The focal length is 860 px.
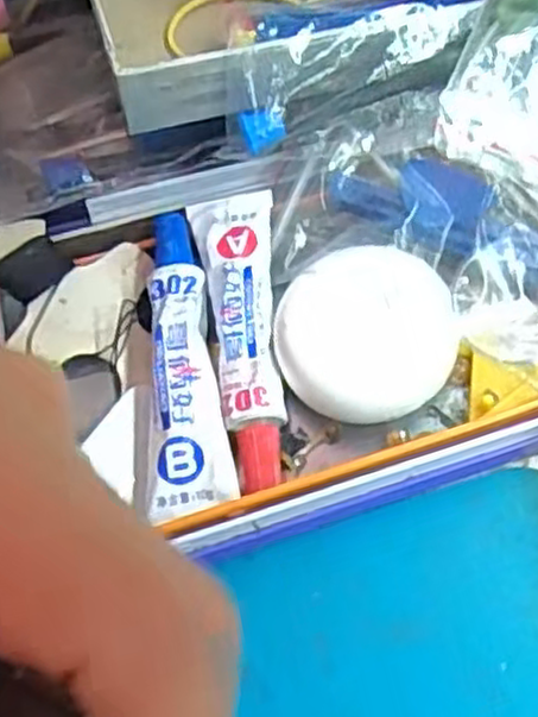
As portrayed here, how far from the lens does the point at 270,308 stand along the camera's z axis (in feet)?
0.744

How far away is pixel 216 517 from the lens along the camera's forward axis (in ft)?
0.668

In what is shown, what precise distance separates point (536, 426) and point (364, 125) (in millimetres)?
98

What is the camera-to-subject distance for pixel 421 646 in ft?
0.649

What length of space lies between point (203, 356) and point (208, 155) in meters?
0.066

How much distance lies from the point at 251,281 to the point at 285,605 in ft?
0.266

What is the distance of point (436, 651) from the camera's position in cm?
19.7

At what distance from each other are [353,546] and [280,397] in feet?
0.133

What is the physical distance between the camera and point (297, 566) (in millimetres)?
210

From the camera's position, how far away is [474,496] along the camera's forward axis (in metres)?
0.213

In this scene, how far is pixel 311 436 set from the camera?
0.739ft

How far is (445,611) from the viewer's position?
20.0 centimetres

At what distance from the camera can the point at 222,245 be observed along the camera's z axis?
236mm

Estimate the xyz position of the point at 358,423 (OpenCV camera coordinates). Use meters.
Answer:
(0.023, 0.016, 0.220)

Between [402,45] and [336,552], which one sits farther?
[402,45]

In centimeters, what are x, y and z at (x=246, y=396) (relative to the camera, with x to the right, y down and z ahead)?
(-0.5, 0.9, 21.7)

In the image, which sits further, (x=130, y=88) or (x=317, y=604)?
(x=130, y=88)

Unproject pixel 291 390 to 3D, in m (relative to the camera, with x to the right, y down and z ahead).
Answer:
(0.007, 0.008, 0.222)

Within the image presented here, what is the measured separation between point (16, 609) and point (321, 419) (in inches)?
5.43

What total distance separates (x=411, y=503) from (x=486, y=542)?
0.021 meters

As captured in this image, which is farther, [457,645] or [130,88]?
[130,88]
